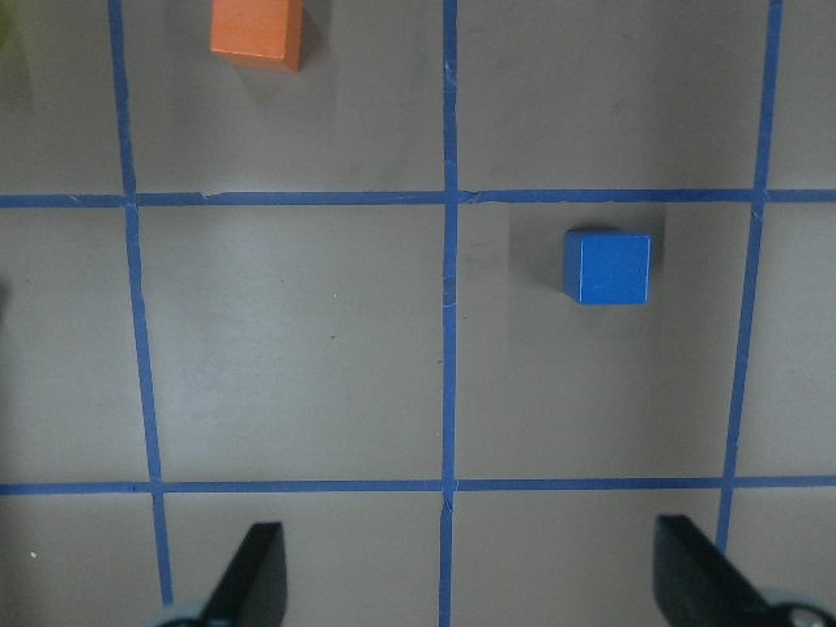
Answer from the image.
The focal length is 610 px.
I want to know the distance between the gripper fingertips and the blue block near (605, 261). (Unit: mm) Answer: ~304 mm
